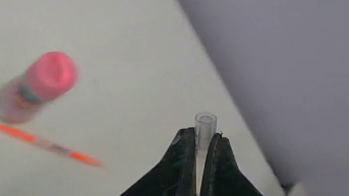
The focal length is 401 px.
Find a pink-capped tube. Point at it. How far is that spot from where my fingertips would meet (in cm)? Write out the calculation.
Where the fingertips would meet: at (204, 142), depth: about 14.9 cm
Pink-capped tube: at (36, 85), depth: about 38.3 cm
Ahead = object depth - fingertip depth = 38.3 - 14.9 = 23.4 cm
Right of the fingertips: about -17.2 cm
Down from the fingertips: about -2.8 cm
Total distance = sqrt(ahead^2 + right^2 + down^2) = sqrt(23.4^2 + (-17.2)^2 + (-2.8)^2) = 29.2 cm
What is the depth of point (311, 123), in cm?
77.7
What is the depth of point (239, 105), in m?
0.836
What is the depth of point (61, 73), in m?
0.397
